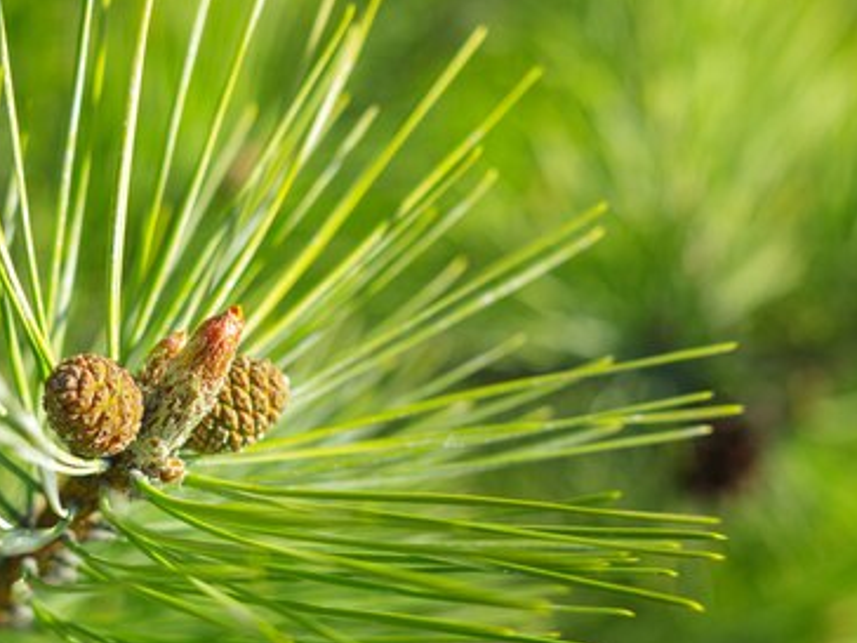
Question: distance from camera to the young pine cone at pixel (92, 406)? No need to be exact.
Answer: It's 38 cm away.

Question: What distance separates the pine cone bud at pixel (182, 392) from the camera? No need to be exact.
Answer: Roughly 39 cm.

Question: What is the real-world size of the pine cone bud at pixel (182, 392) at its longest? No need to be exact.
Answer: I'd say 3 cm.

